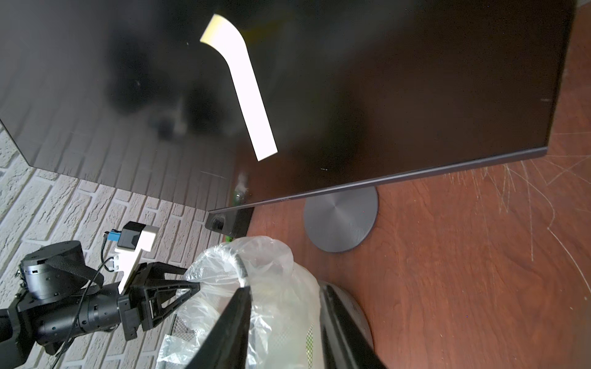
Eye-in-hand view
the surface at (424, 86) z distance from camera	133 millimeters
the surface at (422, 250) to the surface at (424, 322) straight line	100 millimeters
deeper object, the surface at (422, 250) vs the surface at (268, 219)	The surface at (268, 219)
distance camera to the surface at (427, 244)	347 millimeters
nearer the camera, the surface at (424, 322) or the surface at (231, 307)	The surface at (231, 307)
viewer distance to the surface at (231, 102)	168 millimeters
